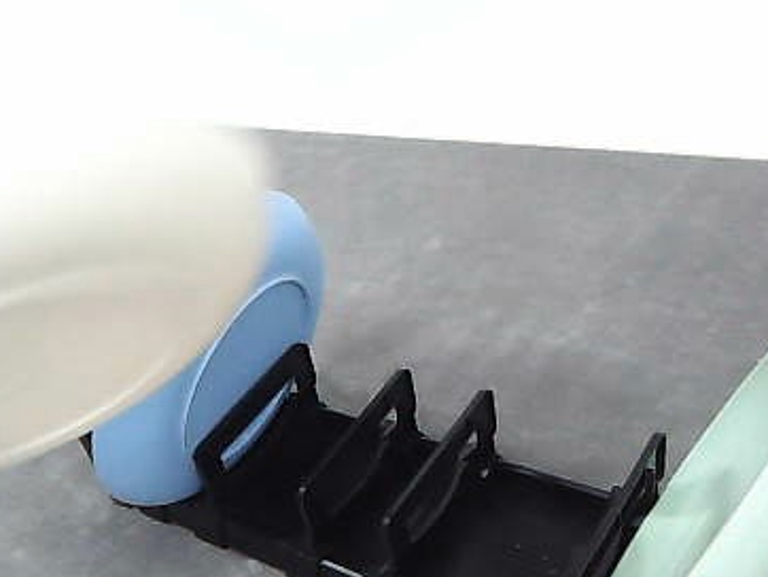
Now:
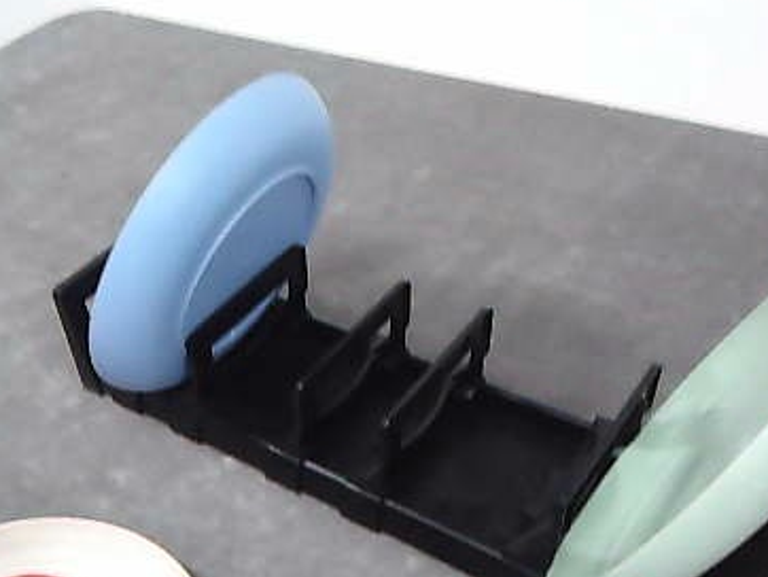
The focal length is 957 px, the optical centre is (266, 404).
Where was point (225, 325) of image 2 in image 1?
[234, 432]
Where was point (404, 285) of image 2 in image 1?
[403, 373]
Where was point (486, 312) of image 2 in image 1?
[485, 394]
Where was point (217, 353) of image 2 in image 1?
[228, 460]
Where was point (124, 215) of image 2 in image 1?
hidden
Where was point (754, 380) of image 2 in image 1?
[762, 439]
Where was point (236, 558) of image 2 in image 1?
out of view
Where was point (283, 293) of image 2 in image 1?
[293, 389]
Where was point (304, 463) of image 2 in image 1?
[321, 562]
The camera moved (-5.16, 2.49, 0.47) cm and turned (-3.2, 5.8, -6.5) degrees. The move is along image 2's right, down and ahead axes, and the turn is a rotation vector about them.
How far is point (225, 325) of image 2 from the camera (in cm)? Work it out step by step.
Same point in image 1: (234, 432)
Lens distortion: small
Corrected for the turn = (234, 432) rotated by (3.2, -5.8, 6.5) degrees = (137, 369)
Shift in x = 137 - 225 = -88 px
Pixels from centre = 137 - 266 = -129 px
Depth = (focal length * move right - pixels from centre * move ahead) / shift = (957 * (-5.16) - (-129) * 0.47) / (-88) = (-4938.12 - (-60.63)) / (-88) = -4877.49 / (-88) = 55.4 cm
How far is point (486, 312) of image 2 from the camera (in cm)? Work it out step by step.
Same point in image 1: (485, 394)
Lens distortion: small
Corrected for the turn = (485, 394) rotated by (3.2, -5.8, 6.5) degrees = (388, 360)
Shift in x = 388 - 486 = -98 px
Pixels from centre = 388 - 266 = 122 px
Depth = (focal length * move right - pixels from centre * move ahead) / shift = (957 * (-5.16) - 122 * 0.47) / (-98) = (-4938.12 - 57.34) / (-98) = -4995.46 / (-98) = 51.0 cm
